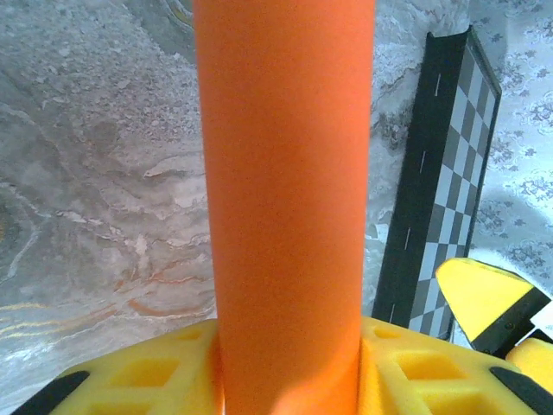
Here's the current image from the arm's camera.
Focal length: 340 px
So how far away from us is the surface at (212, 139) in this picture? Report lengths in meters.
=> 0.062 m.
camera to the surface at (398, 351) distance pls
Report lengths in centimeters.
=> 6.9 cm.
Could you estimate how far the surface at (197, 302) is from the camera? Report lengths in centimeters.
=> 18.9 cm.
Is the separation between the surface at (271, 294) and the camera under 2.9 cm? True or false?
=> False.
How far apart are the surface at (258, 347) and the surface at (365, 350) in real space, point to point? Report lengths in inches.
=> 1.0 in.
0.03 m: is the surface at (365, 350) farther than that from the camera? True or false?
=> True.
